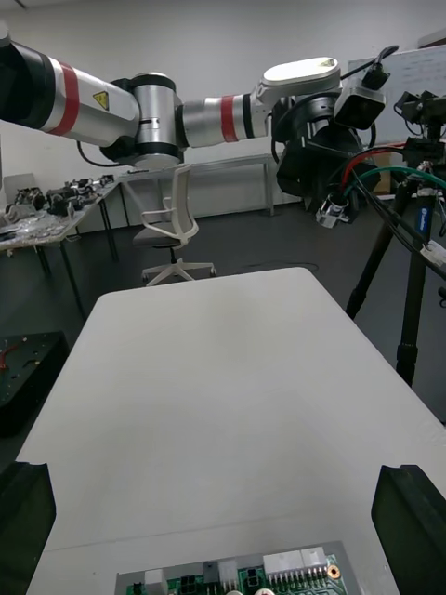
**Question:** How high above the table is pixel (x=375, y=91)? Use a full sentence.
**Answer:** Measured up from the table, pixel (x=375, y=91) is at 0.496 m.

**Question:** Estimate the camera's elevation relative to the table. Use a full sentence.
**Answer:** The lens's height over the table is 0.481 m.

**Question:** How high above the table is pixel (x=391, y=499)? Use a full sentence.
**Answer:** Relative to the table, the height of pixel (x=391, y=499) is 0.393 m.

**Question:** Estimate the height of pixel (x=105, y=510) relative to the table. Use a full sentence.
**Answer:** Pixel (x=105, y=510) is 0.000 m above the table.

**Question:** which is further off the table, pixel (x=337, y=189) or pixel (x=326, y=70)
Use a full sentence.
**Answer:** Of pixel (x=337, y=189) and pixel (x=326, y=70), pixel (x=326, y=70) is higher.

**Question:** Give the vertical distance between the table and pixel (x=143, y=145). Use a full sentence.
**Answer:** Measured up from the table, pixel (x=143, y=145) is at 0.469 m.

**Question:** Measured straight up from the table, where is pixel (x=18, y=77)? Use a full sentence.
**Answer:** Relative to the table, the height of pixel (x=18, y=77) is 0.554 m.

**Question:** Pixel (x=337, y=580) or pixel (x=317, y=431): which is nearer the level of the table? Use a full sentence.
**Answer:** The one that's lower is pixel (x=317, y=431).

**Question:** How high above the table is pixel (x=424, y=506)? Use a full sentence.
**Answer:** Measured up from the table, pixel (x=424, y=506) is at 0.400 m.

